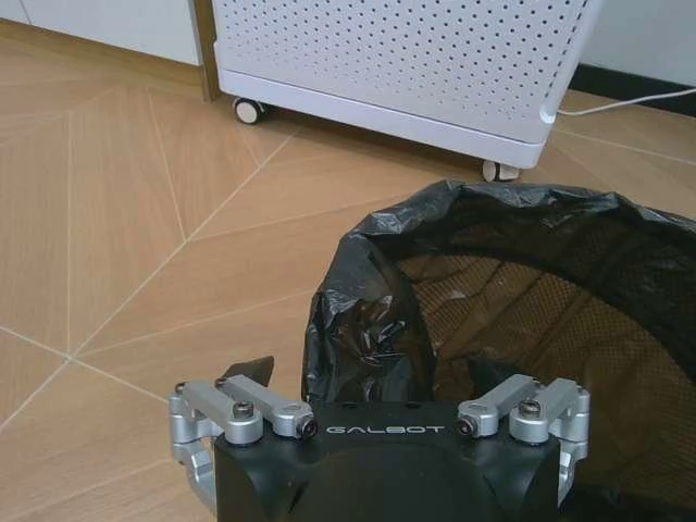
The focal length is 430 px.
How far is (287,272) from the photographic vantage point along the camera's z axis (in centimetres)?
55.8

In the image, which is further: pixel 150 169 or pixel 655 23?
pixel 655 23

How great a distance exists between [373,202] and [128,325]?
38.0cm

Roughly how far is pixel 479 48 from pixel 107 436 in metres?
0.63

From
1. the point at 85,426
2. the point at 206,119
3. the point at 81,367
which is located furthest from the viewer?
the point at 206,119

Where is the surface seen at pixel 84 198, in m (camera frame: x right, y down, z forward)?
(-0.391, -0.102, 0.628)

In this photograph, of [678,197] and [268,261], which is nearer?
[268,261]

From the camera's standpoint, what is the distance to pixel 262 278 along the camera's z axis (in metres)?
0.55

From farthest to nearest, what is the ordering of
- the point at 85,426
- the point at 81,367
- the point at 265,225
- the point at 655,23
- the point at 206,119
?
the point at 655,23
the point at 206,119
the point at 265,225
the point at 81,367
the point at 85,426

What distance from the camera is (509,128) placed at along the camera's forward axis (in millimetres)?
621

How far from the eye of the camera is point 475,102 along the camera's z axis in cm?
61.4

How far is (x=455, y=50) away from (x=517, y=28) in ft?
0.27

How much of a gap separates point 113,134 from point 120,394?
1.693 ft

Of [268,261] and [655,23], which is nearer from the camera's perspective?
[268,261]

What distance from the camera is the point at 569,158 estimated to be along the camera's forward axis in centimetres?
79.5

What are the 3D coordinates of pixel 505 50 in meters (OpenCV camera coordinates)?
(0.204, -0.285, 0.557)

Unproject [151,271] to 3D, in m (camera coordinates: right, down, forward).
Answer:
(-0.251, 0.005, 0.543)

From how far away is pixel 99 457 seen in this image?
1.276 feet

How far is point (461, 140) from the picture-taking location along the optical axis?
65.6cm

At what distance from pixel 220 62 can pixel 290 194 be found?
0.915ft

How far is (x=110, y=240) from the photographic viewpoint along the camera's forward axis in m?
0.57

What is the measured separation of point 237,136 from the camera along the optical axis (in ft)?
2.53

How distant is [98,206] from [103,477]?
39.7cm
